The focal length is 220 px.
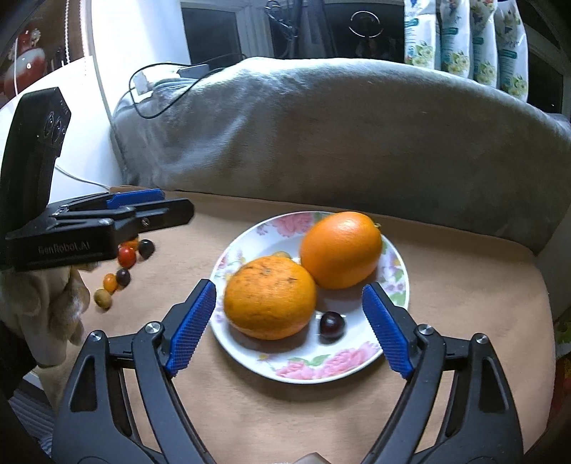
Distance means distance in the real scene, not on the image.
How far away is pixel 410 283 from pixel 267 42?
1.08 metres

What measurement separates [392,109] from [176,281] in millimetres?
295

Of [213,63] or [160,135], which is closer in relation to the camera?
[160,135]

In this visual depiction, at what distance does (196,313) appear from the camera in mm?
84

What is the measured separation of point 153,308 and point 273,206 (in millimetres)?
199

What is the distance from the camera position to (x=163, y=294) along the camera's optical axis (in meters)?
0.22

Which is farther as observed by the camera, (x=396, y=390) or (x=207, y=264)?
(x=207, y=264)

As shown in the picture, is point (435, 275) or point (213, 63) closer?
point (435, 275)

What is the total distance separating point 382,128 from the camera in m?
0.18

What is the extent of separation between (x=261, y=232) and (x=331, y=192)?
92 millimetres

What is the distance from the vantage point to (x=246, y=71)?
19.9 cm

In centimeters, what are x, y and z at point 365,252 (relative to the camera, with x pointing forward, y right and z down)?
(16.2, 6.1, 2.1)

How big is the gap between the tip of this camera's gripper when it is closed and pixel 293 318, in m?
0.03

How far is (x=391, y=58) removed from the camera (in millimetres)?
647

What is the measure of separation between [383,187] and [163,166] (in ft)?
1.08

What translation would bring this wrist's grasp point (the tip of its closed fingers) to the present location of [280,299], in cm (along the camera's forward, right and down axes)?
(1.3, -0.5, 1.3)

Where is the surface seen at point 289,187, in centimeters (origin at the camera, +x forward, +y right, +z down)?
(25.9, 0.3, -4.6)

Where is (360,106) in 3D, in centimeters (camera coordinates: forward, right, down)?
(17.4, 6.9, -11.1)

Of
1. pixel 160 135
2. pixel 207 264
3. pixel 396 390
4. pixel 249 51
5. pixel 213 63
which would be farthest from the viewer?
pixel 249 51

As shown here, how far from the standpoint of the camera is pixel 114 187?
39.3 centimetres

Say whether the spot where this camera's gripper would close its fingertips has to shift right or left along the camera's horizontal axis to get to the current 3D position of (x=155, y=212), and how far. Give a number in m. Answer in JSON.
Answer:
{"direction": "left", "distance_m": 0.081}

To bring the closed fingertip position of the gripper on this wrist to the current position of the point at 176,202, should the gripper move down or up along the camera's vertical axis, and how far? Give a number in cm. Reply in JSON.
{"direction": "up", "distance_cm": 5.2}

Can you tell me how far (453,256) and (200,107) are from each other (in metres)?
0.36

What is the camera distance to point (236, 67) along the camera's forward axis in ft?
0.69

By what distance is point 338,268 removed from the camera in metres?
0.17

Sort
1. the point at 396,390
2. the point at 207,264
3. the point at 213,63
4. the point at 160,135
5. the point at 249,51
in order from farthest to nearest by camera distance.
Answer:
the point at 249,51
the point at 213,63
the point at 160,135
the point at 207,264
the point at 396,390

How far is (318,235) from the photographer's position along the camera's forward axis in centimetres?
17.8
